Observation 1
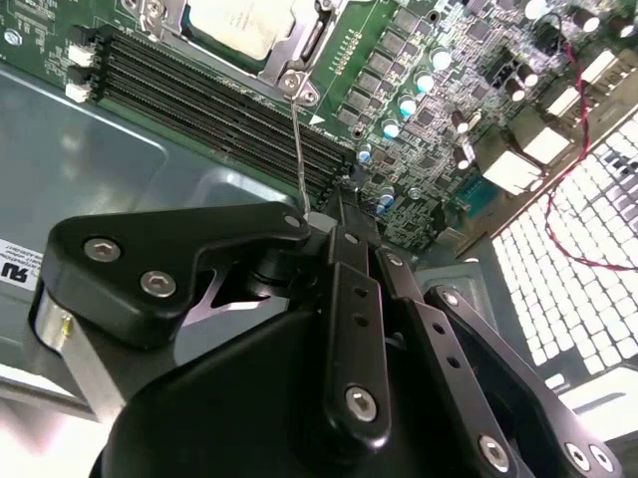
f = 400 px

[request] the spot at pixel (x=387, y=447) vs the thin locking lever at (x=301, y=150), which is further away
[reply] the thin locking lever at (x=301, y=150)
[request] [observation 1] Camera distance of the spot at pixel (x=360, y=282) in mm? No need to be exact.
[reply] 95 millimetres
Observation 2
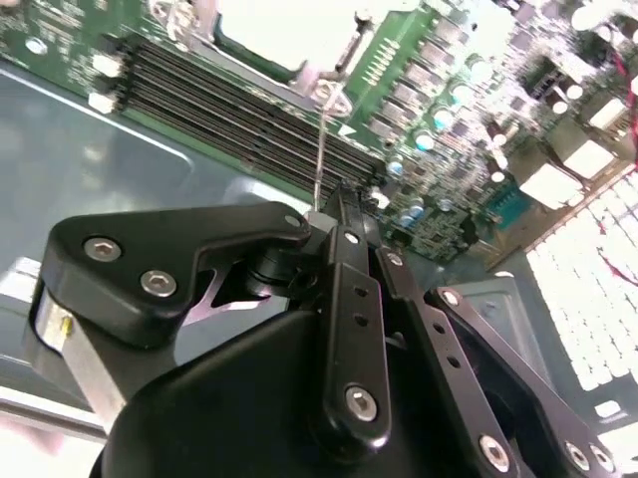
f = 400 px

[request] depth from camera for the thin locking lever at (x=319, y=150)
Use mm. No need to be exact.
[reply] 215 millimetres
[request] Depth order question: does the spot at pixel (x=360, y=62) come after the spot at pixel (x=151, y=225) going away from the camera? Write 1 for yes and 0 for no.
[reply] 1
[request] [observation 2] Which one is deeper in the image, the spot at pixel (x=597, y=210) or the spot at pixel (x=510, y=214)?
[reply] the spot at pixel (x=510, y=214)
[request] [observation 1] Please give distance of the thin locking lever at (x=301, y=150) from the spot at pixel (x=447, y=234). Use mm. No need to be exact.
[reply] 96 millimetres
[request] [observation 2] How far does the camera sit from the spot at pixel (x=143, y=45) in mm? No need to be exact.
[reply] 184 millimetres
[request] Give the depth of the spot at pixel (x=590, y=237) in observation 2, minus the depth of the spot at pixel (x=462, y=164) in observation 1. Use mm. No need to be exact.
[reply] -35 millimetres
